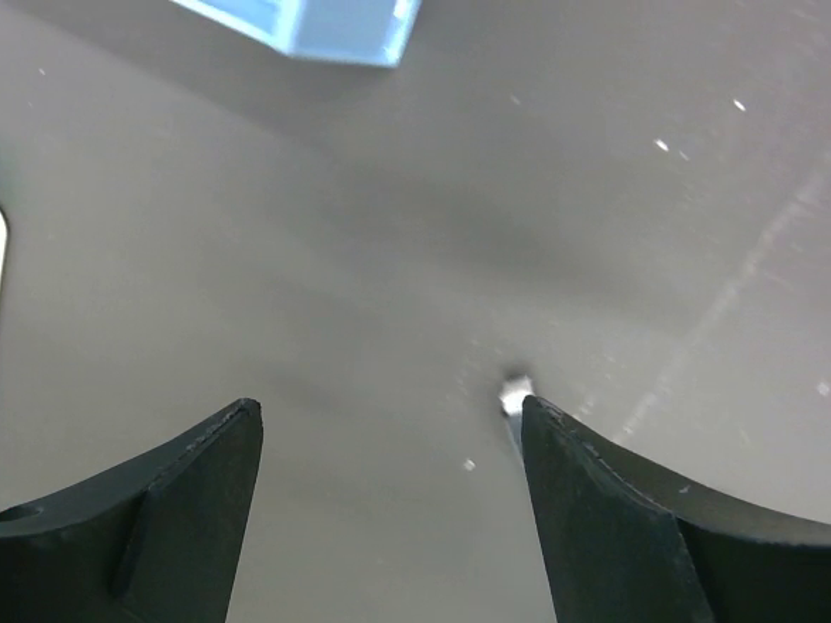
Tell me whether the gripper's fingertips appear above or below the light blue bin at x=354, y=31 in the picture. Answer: Below.
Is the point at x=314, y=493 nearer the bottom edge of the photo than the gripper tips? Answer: Yep.
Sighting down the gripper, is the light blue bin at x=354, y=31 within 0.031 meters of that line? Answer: Nope.
